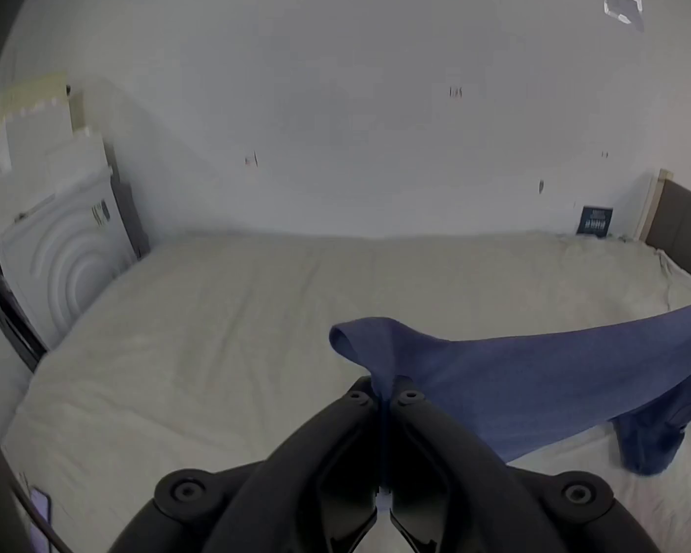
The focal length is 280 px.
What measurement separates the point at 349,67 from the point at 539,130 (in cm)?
62.5

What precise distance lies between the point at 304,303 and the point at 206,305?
0.811 feet

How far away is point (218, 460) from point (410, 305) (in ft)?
1.548

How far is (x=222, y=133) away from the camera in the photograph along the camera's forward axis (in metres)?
0.794

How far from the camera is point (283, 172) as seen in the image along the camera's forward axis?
2.802ft

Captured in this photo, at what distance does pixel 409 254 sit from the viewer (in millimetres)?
778

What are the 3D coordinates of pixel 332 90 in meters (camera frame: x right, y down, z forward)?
(-0.052, -0.533, 0.688)

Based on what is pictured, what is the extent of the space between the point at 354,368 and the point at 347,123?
66.6cm

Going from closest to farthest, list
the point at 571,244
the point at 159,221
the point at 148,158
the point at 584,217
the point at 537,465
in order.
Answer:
the point at 537,465
the point at 571,244
the point at 584,217
the point at 148,158
the point at 159,221

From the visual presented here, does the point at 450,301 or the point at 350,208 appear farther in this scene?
the point at 350,208

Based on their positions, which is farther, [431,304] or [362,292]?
[362,292]

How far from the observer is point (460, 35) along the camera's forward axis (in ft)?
1.757

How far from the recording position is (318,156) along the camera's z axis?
811 millimetres

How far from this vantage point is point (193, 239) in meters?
0.954

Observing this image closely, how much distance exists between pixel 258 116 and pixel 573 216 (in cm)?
116.6

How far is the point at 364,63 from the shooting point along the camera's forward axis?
0.632 metres

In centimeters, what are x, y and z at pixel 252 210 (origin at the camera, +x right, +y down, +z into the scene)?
(-33.3, -22.9, 94.4)

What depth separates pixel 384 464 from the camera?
8.9 cm

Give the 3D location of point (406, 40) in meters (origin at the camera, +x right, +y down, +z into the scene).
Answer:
(0.145, -0.655, 0.575)

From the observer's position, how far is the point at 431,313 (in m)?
0.566

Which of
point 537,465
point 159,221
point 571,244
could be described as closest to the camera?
point 537,465

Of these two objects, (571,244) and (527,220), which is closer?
(571,244)

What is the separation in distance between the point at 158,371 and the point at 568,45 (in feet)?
4.543
